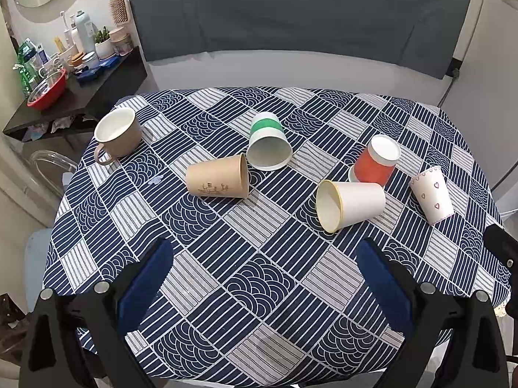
In standard image coordinates, is the x value of the white cup located at (343, 204) less than half the image width?
[A] yes [B] no
B
If the column index for the brown paper cup located at (220, 178) were accidentally copied from the white cup located at (343, 204), would it be too large or too small, with columns numbered left to right?
[A] too small [B] too large
B
